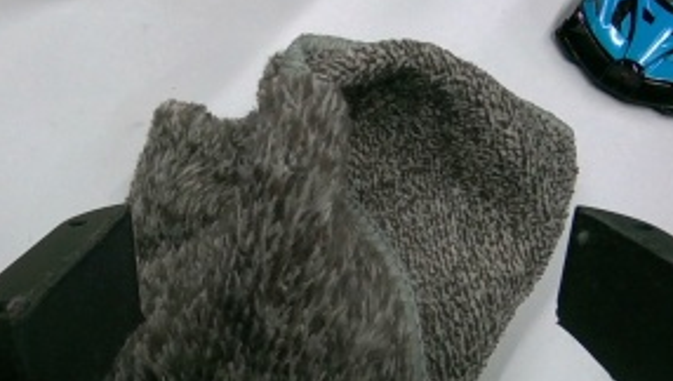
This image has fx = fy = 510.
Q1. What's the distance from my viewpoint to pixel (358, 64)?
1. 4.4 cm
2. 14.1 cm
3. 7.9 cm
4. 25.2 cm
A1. 2. 14.1 cm

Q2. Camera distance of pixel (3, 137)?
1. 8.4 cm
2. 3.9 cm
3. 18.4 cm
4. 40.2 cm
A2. 3. 18.4 cm

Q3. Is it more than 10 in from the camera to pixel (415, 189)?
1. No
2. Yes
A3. 1. No

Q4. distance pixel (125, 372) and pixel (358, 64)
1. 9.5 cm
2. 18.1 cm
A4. 1. 9.5 cm

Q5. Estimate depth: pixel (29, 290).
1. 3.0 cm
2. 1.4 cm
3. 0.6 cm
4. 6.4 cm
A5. 4. 6.4 cm

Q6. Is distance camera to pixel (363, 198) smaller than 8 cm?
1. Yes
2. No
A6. 2. No

